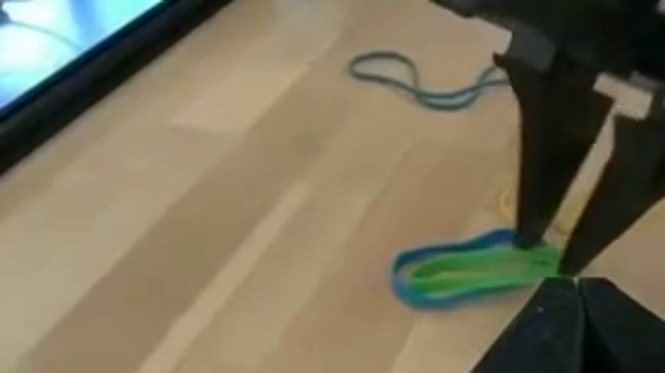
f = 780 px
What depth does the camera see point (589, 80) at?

I'd say 29.6 centimetres.

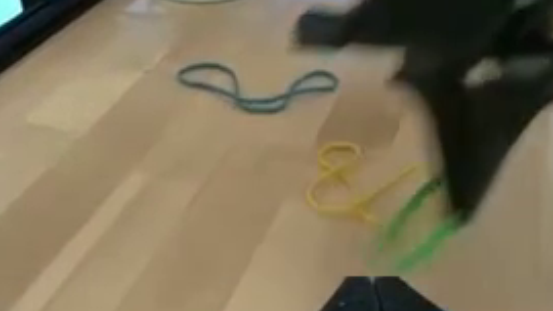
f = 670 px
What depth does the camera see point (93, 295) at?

I'd say 31.4 centimetres.

